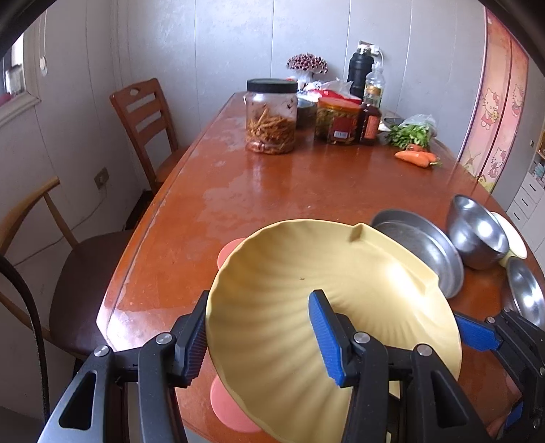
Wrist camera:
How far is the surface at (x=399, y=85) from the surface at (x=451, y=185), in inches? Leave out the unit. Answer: 39.7
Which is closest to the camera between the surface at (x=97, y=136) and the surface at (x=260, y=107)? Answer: surface at (x=260, y=107)
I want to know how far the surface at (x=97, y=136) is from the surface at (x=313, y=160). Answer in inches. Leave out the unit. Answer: 42.7
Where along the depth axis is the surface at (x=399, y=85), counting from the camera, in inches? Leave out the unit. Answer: 39.5
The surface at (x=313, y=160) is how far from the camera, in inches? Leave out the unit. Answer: 15.7
